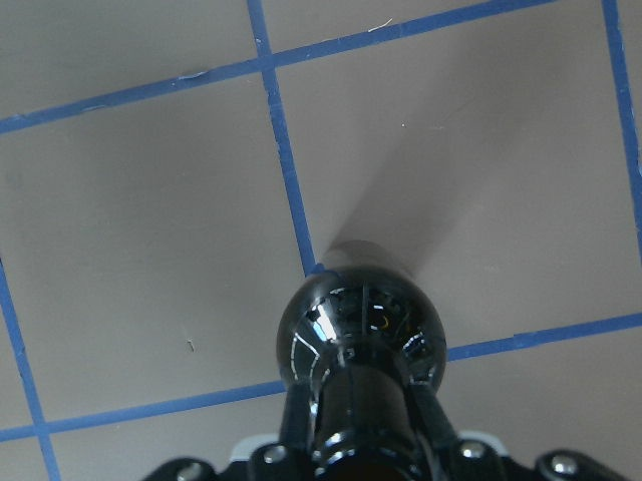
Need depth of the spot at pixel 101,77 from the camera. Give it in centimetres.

Roughly 34.3 cm from the viewpoint.

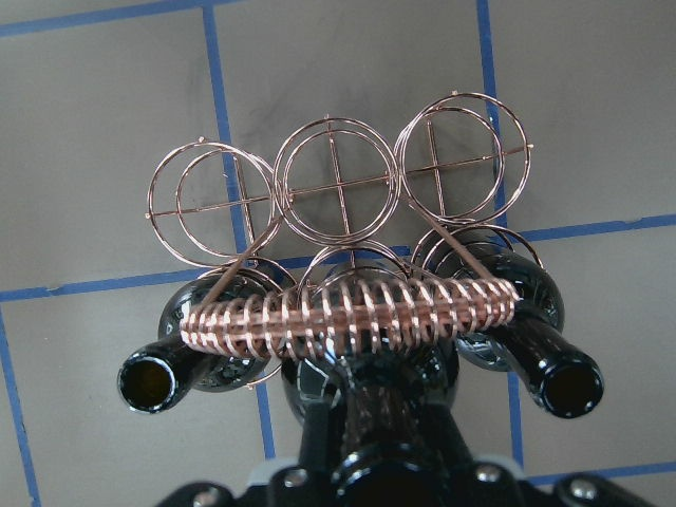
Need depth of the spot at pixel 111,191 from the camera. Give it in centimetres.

Roughly 44.7 cm from the viewpoint.

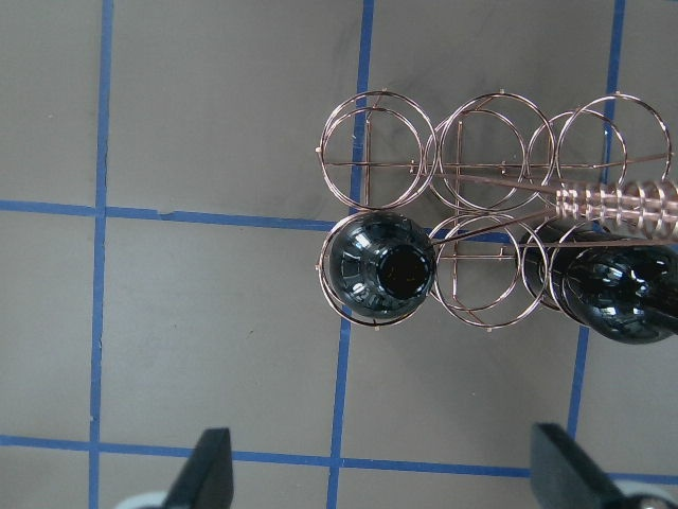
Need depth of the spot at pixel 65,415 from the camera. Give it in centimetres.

Roughly 49.0 cm from the viewpoint.

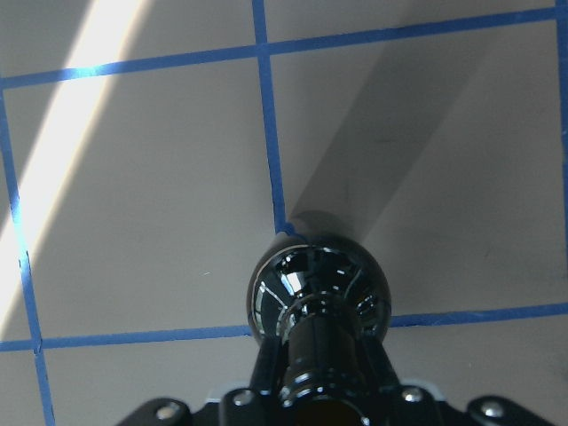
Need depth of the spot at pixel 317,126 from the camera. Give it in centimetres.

Roughly 34.5 cm from the viewpoint.

